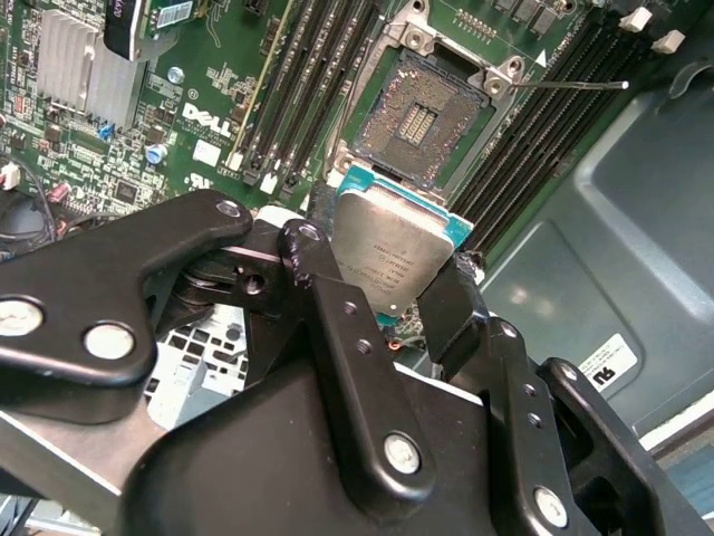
<question>What's the depth to the point at [550, 59]? Roughly is fine.</question>
<answer>21 centimeters</answer>
<question>Need the closer of the point at [652, 20] and the point at [364, 399] to the camera.</question>
<answer>the point at [364, 399]</answer>
<question>Hey, which is nearer the camera, the point at [170, 274] or the point at [485, 194]?</question>
<answer>the point at [170, 274]</answer>
<question>distance from camera to the point at [474, 221]? Roughly is fine.</question>
<answer>26 centimeters</answer>
<question>If I'm looking through this camera, how far away is the point at [70, 285]? Roughly is fine.</question>
<answer>6 centimeters</answer>
